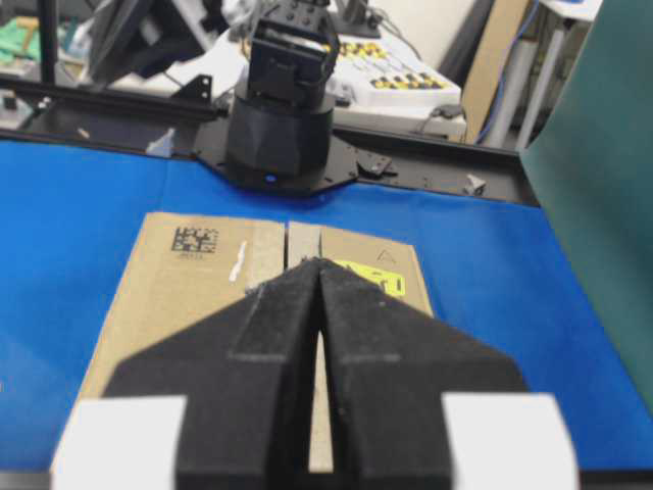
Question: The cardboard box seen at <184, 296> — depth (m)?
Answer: about 0.415m

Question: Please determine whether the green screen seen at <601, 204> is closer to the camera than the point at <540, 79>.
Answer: yes

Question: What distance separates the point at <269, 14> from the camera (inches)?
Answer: about 26.1in

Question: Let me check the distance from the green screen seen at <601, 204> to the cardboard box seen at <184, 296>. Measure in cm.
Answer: about 52.1cm

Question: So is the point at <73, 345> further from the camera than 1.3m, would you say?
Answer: no

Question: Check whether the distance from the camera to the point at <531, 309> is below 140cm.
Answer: yes

